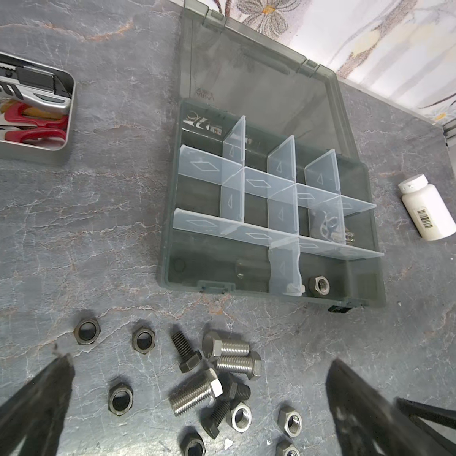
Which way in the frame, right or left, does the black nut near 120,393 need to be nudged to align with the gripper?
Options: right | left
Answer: right
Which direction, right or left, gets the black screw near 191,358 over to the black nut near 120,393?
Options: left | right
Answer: left
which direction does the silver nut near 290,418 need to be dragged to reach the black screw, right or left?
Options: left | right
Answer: left
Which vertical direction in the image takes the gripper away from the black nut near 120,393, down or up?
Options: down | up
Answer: up
